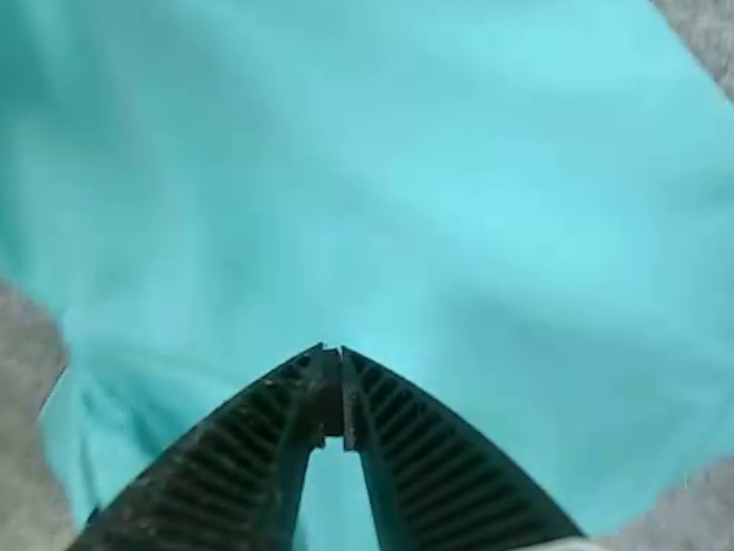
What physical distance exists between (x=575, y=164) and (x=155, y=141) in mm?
105

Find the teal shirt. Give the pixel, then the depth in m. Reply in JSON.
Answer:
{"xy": [407, 152], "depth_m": 0.163}

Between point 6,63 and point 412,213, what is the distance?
0.340ft

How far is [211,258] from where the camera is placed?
0.558ft

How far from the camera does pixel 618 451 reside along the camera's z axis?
0.183 meters

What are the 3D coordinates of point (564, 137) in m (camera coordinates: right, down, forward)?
(0.049, -0.035, 0.162)

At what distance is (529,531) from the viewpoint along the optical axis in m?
0.085

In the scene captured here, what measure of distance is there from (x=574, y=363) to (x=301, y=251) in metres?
0.080

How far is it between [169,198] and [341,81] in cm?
5.3

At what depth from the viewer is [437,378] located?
6.99 inches

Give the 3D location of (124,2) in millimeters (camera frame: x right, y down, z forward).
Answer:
(-57, -64, 154)

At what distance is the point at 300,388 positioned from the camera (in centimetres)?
11.8

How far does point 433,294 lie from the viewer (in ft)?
0.564

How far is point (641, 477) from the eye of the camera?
18.5cm

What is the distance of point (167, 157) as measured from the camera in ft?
0.538
